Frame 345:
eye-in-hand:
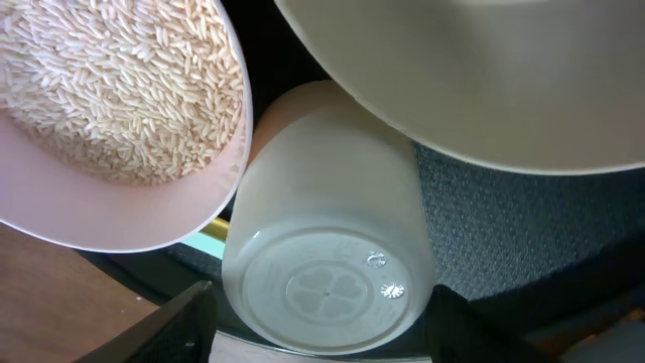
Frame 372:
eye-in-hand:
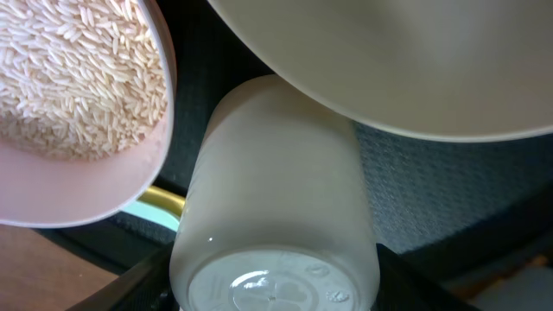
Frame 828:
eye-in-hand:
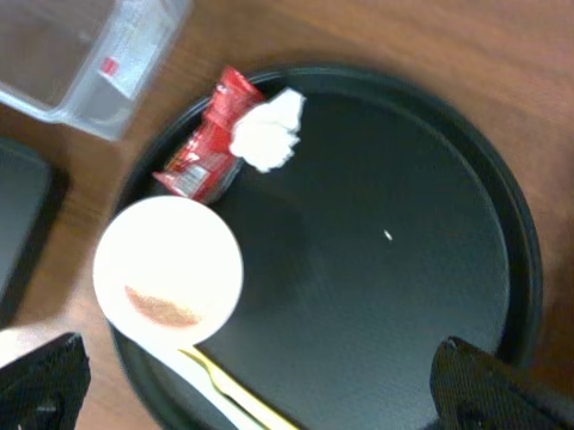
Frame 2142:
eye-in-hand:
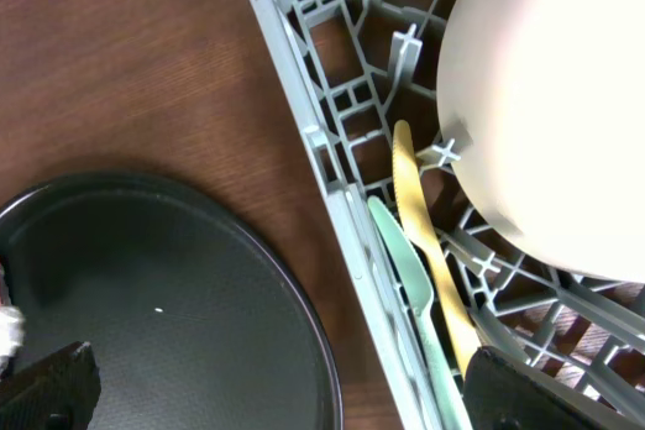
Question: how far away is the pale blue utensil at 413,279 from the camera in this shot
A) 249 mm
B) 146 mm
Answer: A

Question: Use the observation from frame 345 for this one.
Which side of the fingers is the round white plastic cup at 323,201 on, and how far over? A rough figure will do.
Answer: Right: 1 mm.

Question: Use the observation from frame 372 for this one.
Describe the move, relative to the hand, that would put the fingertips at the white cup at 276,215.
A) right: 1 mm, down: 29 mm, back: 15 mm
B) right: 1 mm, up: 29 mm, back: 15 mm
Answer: B

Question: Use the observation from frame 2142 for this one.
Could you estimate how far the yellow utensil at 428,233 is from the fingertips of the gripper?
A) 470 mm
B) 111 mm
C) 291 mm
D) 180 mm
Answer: D

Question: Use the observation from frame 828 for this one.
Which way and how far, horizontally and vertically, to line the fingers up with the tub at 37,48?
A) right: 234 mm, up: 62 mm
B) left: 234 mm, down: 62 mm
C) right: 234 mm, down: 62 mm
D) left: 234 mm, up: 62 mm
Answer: D

